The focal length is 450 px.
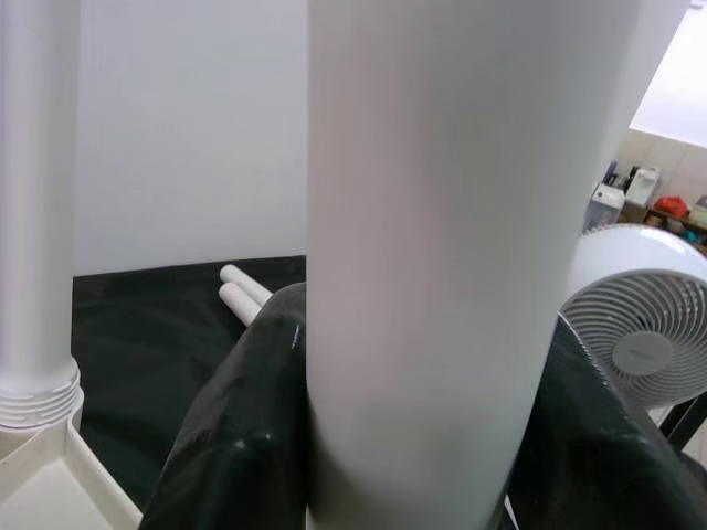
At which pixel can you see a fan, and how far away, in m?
(641, 331), 0.593 m

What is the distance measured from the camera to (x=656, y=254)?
592 millimetres

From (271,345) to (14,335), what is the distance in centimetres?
26.7

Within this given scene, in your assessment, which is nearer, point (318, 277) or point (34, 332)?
point (318, 277)

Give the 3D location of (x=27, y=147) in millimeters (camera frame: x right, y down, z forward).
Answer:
(-168, -58, 226)

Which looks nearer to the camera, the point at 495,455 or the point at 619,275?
the point at 495,455

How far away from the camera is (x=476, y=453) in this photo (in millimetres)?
57

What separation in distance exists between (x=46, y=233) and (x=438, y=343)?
0.878ft

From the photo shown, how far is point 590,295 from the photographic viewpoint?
1.921ft

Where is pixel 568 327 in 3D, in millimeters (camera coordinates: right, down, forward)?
(32, 10, 68)

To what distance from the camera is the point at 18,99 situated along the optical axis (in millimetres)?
217

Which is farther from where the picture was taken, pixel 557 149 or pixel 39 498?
pixel 39 498

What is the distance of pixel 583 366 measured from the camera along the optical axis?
61 mm

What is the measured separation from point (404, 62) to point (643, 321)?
65.8cm

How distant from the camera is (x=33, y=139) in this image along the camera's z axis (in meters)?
0.227

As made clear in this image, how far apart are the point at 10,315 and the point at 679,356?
720mm

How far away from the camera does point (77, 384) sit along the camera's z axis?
29.6 cm

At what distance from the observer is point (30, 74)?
0.706 feet
